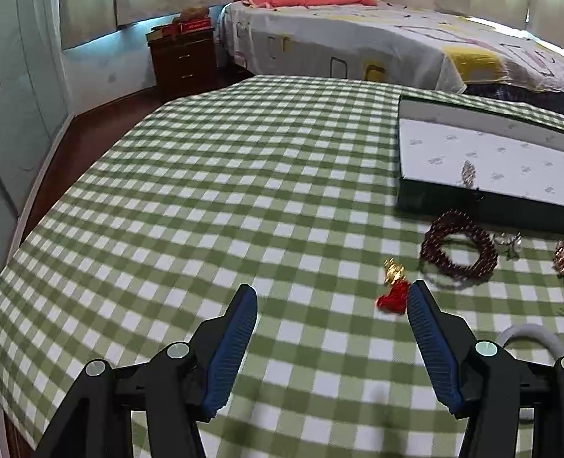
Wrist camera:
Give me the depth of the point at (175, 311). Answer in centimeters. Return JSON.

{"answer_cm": 20.3}

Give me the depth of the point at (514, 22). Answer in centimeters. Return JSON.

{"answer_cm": 112.4}

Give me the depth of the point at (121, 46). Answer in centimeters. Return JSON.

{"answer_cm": 179.5}

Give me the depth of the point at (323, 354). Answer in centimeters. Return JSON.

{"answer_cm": 17.3}

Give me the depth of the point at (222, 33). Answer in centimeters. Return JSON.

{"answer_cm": 191.4}

